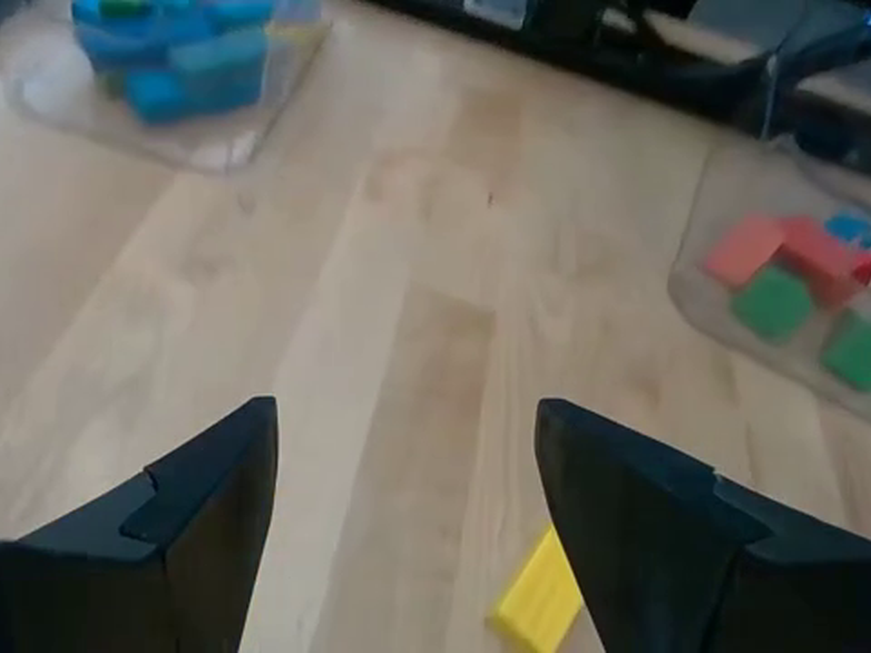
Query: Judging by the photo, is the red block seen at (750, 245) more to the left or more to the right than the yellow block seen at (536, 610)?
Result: right
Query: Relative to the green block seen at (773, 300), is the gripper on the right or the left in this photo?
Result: left
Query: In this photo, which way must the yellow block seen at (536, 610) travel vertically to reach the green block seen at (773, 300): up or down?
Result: up
